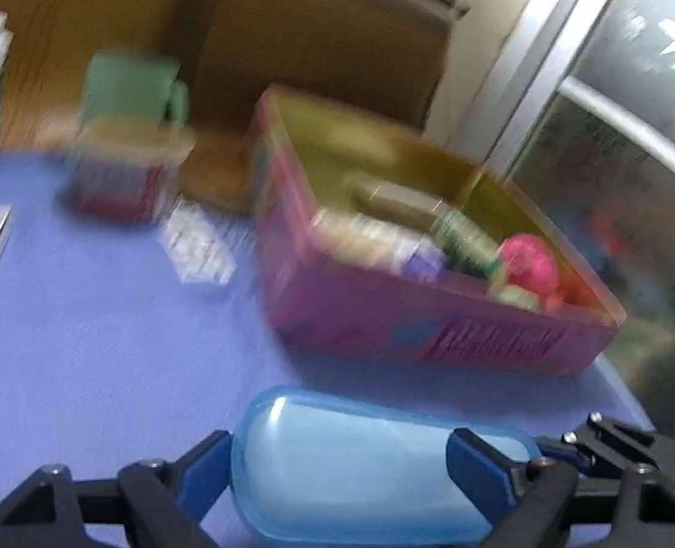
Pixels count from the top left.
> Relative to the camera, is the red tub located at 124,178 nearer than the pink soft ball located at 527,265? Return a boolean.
true
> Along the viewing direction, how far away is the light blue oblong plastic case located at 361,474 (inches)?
5.1 inches
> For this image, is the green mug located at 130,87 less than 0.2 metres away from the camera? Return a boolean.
false
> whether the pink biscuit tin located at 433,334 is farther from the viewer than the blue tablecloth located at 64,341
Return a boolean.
true
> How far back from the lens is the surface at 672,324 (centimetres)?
46.3 centimetres
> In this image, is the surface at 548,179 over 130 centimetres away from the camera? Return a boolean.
false
